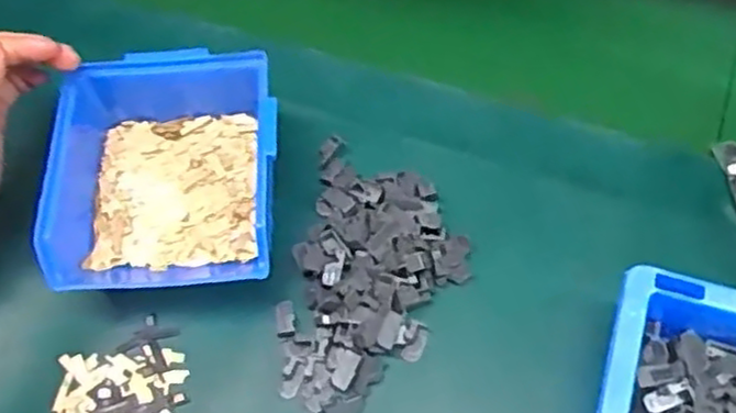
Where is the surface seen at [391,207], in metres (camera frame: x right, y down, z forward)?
(0.014, 0.000, 0.455)

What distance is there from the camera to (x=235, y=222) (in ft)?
1.50

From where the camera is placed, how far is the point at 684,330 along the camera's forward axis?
395 millimetres

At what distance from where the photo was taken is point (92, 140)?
0.48m

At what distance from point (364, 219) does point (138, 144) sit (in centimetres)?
15.0

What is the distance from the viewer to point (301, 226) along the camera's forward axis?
0.47m

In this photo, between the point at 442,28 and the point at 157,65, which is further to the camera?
the point at 442,28

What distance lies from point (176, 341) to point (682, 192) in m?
0.31

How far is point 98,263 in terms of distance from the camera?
1.484 feet

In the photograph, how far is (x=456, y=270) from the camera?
1.456 ft

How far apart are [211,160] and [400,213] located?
0.399 feet

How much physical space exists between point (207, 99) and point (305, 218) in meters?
0.10

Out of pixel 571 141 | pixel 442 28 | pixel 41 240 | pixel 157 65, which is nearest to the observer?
pixel 41 240

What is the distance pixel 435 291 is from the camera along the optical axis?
44.2 cm

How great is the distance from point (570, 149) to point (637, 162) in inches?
1.63

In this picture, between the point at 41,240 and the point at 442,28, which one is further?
the point at 442,28

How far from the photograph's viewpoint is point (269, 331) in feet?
1.44

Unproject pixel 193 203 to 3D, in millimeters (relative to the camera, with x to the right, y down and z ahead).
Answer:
(-104, -2, 464)

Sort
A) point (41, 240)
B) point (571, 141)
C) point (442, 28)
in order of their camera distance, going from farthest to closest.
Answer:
point (442, 28)
point (571, 141)
point (41, 240)

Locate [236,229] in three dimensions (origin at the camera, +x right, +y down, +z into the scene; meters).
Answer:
(-0.077, 0.013, 0.453)

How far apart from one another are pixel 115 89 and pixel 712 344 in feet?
1.18

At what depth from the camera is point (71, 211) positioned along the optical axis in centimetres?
43.8

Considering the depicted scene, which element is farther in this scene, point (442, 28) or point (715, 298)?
point (442, 28)
